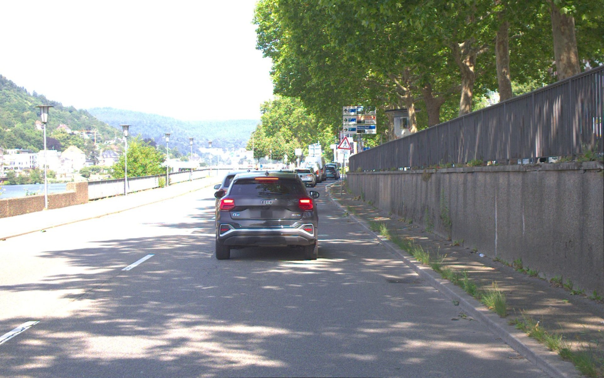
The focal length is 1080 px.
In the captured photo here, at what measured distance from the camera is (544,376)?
26.6 ft

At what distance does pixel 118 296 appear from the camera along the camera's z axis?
1326cm

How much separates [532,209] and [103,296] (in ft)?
19.2

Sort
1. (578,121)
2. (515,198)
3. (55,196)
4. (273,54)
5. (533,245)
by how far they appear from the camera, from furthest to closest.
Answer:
(273,54)
(55,196)
(515,198)
(533,245)
(578,121)

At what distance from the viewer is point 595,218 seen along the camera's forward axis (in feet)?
37.5

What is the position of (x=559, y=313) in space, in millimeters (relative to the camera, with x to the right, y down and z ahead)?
(2549, 1254, 10590)

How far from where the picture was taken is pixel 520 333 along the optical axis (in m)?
9.67

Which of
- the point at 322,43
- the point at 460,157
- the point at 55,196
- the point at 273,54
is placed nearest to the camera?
the point at 460,157

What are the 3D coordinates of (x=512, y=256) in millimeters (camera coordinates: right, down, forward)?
(3144, 1053, 15952)

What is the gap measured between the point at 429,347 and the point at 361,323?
1.67m

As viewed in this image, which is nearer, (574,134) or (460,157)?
(574,134)

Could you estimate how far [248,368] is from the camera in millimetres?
8440

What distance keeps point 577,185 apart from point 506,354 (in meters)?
3.70

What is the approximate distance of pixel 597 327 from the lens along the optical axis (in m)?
9.66

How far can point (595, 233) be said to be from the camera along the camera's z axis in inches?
452

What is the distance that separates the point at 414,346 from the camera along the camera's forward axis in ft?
31.4

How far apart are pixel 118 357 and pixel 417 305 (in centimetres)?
465

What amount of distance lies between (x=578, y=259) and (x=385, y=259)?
23.9 feet

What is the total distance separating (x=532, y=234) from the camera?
14671 millimetres

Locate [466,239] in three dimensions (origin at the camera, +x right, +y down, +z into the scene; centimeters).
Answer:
(317, 102, 2051)

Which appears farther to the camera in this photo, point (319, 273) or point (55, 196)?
point (55, 196)

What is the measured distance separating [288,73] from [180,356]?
5408cm

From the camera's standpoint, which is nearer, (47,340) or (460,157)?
(47,340)
